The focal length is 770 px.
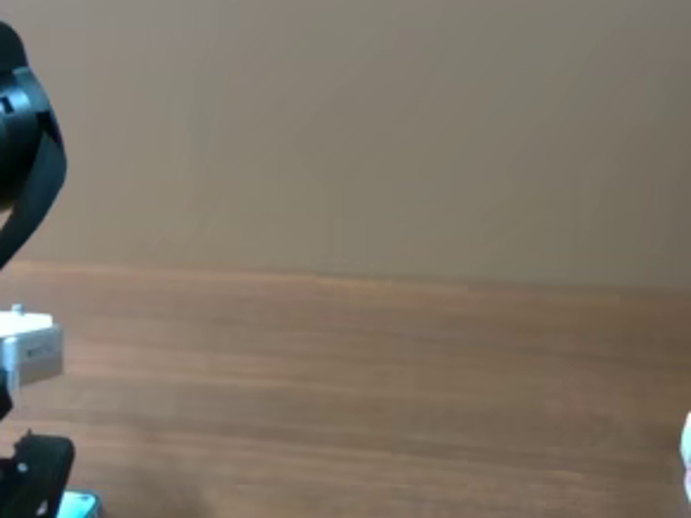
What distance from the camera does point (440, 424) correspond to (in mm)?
446

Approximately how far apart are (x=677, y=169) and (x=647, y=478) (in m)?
0.276

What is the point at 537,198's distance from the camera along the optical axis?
604 millimetres

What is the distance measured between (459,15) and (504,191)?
0.137 m

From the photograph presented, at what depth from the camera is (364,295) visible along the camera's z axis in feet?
2.016

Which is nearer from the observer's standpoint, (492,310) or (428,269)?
(492,310)

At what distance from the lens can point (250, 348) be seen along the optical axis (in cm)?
53.8

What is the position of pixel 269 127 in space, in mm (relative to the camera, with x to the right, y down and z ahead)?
(-59, -103, 618)

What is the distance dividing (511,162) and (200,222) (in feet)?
0.857

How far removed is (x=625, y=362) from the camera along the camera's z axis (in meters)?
0.510

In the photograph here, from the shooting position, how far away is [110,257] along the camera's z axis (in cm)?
68.4

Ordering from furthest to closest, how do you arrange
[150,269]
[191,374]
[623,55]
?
1. [150,269]
2. [623,55]
3. [191,374]

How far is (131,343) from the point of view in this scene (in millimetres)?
548

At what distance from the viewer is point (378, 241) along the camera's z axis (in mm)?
639

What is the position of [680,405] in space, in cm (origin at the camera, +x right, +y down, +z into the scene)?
(20.7, 9.0, 46.0)

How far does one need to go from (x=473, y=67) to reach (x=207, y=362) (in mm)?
287

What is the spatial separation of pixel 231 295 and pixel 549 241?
258mm

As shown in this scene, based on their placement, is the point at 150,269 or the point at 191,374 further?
the point at 150,269

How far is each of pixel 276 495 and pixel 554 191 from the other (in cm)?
33.7

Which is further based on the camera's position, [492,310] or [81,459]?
[492,310]

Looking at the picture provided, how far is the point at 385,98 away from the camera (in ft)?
1.951

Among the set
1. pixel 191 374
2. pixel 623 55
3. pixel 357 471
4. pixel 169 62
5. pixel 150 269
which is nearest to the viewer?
pixel 357 471

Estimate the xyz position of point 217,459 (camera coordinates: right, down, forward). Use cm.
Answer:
(-6.9, 11.0, 41.9)
